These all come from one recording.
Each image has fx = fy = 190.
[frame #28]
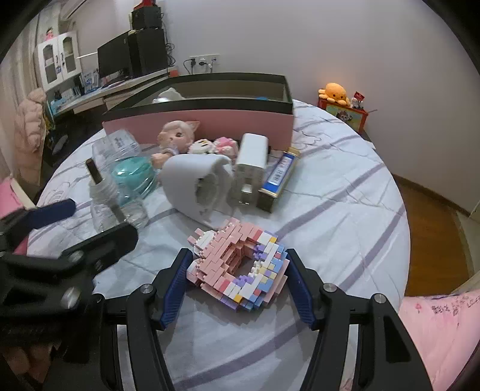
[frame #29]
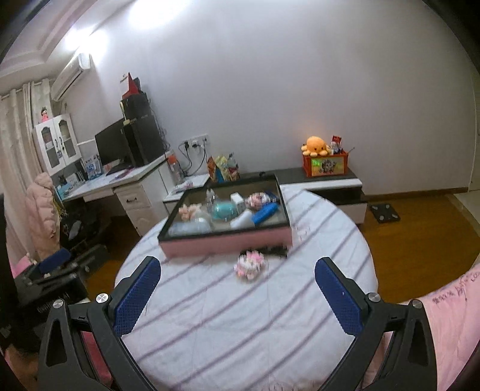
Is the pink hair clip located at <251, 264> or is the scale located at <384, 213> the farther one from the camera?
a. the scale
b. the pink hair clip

a

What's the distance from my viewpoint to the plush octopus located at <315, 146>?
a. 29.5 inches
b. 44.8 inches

b

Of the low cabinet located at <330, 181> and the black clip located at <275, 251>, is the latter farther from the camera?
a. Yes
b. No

b

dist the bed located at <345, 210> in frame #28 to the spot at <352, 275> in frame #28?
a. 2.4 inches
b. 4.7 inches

a

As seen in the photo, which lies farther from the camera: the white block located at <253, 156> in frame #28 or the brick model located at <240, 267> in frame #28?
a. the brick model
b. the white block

b

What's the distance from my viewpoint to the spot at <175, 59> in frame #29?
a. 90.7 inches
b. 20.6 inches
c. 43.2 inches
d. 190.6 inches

c

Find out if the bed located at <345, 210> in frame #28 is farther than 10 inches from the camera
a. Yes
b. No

b

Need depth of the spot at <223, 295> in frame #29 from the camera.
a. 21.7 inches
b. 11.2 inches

b

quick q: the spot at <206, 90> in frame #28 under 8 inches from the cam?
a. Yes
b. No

b

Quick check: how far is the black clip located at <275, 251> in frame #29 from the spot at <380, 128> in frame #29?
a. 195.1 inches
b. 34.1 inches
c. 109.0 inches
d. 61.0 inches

d

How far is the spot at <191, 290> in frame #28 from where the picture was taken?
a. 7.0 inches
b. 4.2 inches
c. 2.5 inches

b

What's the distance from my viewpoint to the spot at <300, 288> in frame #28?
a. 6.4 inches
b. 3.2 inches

b

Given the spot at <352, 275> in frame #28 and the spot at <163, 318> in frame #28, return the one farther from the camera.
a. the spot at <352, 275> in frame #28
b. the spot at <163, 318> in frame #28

a

